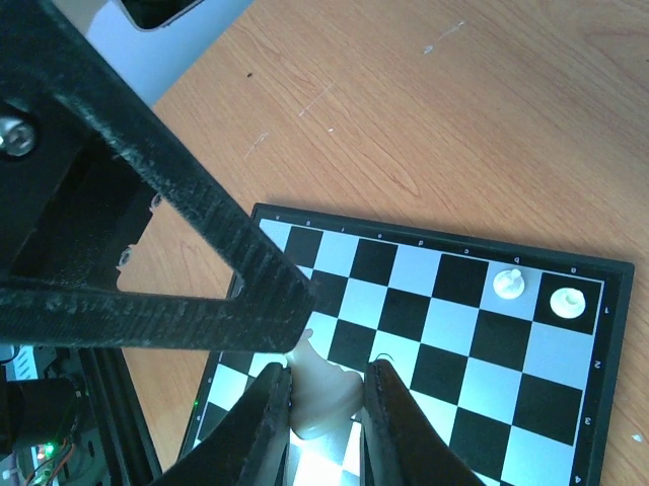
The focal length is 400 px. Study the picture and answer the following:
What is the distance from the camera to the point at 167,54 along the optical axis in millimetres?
498

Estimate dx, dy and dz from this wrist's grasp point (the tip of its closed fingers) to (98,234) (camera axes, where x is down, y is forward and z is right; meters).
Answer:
(-0.036, 0.008, -0.061)

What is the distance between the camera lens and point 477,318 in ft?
0.838

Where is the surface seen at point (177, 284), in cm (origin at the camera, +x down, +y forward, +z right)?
(4.2, 39.7, -14.7)

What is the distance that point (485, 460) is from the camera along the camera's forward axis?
23.5 cm

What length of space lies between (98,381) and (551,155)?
0.456 m

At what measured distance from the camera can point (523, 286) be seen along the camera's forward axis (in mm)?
246

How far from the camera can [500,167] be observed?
0.289 metres

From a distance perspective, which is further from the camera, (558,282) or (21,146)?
(558,282)

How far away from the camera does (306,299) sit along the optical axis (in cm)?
8.2

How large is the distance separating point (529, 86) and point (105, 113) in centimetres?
30.9

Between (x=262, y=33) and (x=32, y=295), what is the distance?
43.9cm

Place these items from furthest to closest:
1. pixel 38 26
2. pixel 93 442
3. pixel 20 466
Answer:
pixel 20 466, pixel 93 442, pixel 38 26

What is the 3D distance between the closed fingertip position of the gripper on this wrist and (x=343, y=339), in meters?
0.199

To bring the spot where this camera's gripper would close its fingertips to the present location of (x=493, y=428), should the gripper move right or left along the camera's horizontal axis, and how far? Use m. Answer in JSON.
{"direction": "right", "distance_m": 0.100}

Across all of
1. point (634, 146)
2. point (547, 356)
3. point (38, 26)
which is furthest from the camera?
point (634, 146)

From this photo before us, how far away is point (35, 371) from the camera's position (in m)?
0.446

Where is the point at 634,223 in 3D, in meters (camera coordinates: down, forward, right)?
(-0.012, 0.245, 0.193)

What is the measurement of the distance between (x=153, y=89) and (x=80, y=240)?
1.636ft

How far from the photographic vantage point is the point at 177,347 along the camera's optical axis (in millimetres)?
77

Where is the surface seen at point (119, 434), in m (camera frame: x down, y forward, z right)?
(0.180, 0.367, -0.192)

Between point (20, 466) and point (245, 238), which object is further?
point (20, 466)

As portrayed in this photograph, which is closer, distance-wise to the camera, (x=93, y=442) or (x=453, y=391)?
(x=453, y=391)

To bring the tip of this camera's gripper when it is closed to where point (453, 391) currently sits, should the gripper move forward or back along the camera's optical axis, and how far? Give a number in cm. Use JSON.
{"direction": "forward", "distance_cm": 15.6}

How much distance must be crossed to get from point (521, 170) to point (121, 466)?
0.422 metres

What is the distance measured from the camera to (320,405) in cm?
8.3

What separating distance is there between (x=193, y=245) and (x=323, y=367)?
1.117ft
